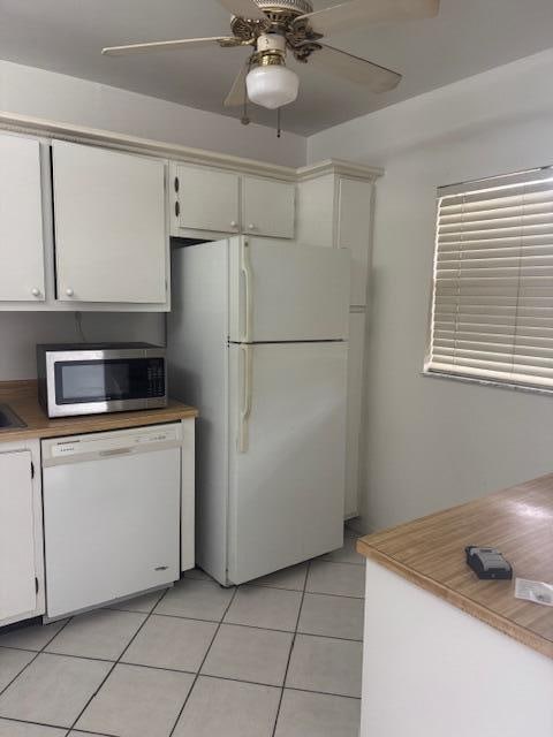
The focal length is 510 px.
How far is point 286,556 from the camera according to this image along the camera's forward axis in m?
2.58

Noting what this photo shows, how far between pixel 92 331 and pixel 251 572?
1.51m

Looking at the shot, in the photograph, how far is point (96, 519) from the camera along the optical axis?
2.19 meters

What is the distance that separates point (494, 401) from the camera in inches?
95.0

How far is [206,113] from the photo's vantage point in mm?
2969

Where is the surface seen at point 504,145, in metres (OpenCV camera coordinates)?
(1.04, -1.02, 2.31)

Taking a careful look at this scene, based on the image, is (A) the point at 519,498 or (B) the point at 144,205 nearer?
(A) the point at 519,498

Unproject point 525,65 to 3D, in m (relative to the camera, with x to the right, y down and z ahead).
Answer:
(1.09, -1.33, 2.22)

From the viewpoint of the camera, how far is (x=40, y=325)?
259 centimetres

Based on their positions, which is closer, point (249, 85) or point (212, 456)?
point (249, 85)

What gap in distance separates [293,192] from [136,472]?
5.94ft

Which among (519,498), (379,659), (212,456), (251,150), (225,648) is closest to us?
(379,659)

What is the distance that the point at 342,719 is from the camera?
1748 mm

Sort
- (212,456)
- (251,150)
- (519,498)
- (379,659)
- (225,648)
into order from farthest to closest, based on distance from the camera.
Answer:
(251,150), (212,456), (225,648), (519,498), (379,659)

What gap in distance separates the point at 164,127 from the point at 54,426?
1.79 m

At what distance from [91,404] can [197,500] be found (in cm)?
80

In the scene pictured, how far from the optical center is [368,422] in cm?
309

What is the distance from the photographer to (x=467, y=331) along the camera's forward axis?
2.50 meters

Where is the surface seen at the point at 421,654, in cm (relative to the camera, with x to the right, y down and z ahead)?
(31, 62, 110)

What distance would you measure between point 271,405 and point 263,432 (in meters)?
0.13

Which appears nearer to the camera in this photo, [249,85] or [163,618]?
[249,85]

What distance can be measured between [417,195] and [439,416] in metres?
1.19

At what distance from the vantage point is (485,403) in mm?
2455
